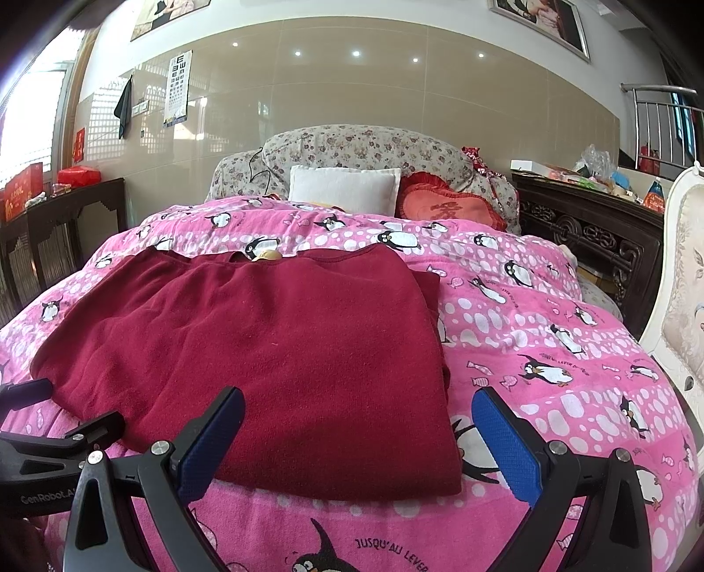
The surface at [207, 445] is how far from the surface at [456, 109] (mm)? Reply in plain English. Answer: Measured point to point, the surface at [456, 109] and the surface at [207, 445] are 1606 millimeters apart.
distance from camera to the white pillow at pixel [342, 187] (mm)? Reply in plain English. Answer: From the look of it, the white pillow at pixel [342, 187] is 878 millimeters from the camera.
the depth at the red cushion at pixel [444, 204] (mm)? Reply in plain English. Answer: Looking through the camera, the red cushion at pixel [444, 204] is about 887 millimeters away.
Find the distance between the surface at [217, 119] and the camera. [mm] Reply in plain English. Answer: Along the camera's viewing axis, the surface at [217, 119] is 1062 millimeters out.
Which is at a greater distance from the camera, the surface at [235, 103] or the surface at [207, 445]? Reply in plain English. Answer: Of the surface at [235, 103] and the surface at [207, 445], the one sitting further away is the surface at [235, 103].
